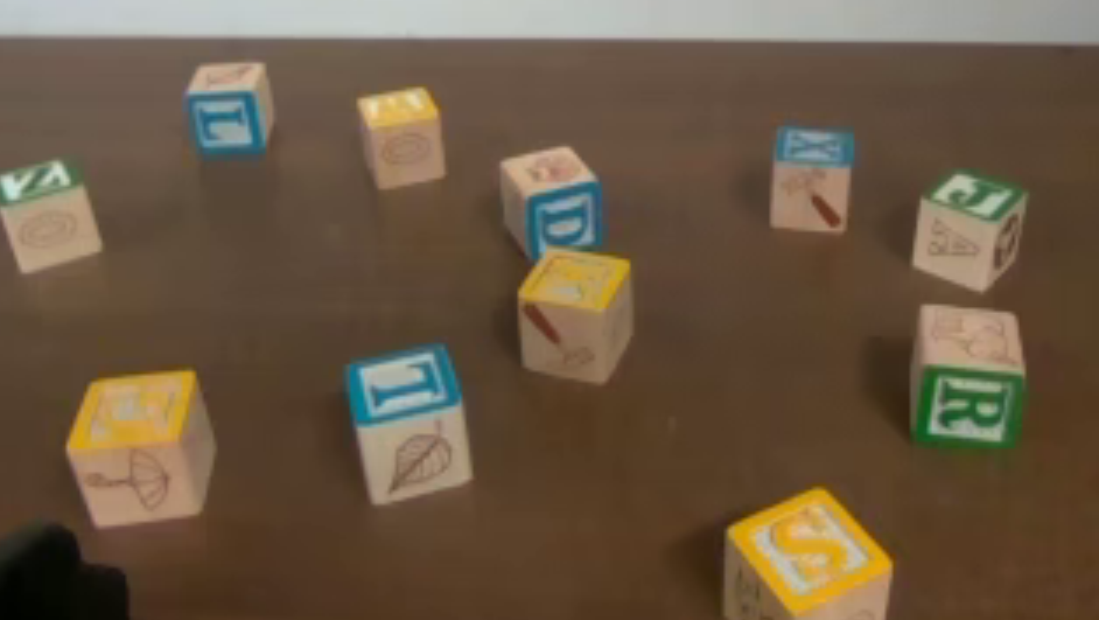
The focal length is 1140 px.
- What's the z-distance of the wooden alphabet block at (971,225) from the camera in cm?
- 40.5 centimetres
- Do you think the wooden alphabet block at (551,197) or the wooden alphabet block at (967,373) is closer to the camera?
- the wooden alphabet block at (967,373)
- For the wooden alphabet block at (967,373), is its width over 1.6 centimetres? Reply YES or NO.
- YES
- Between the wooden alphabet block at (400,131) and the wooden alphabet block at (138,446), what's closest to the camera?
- the wooden alphabet block at (138,446)
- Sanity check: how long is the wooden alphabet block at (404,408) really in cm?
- 4.1 centimetres
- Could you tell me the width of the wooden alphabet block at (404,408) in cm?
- 2.9 centimetres
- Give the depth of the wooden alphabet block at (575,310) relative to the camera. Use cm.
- 36.1 centimetres
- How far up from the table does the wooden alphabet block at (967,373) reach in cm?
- 3.2 centimetres
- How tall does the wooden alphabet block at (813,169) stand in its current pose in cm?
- 3.4 centimetres
